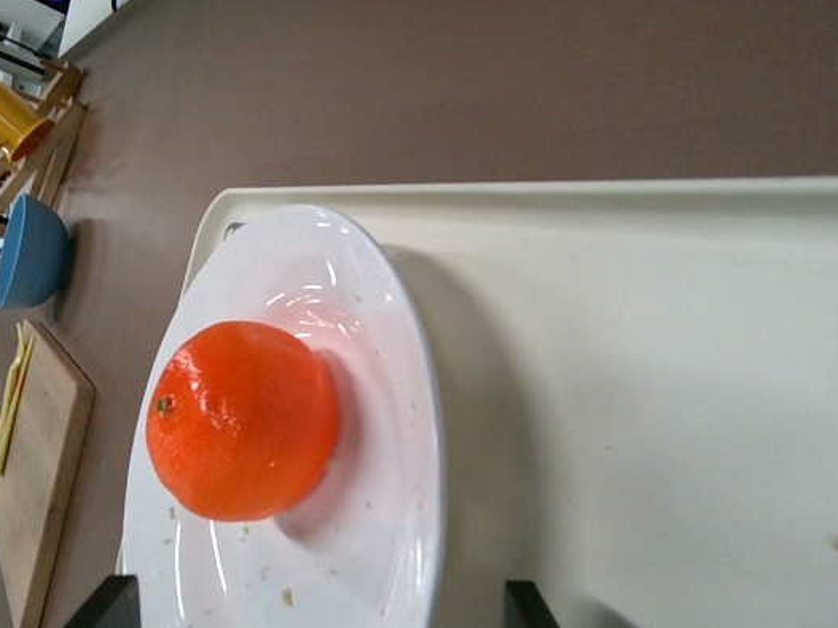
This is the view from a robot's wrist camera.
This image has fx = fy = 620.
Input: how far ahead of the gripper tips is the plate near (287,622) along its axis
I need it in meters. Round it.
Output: 0.06 m.
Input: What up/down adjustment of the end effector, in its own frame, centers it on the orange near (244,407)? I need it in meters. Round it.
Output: Up by 0.05 m.
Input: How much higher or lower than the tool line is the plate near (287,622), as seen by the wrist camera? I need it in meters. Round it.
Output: Down by 0.04 m.
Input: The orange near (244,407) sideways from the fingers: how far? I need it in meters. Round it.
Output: Left by 0.02 m.
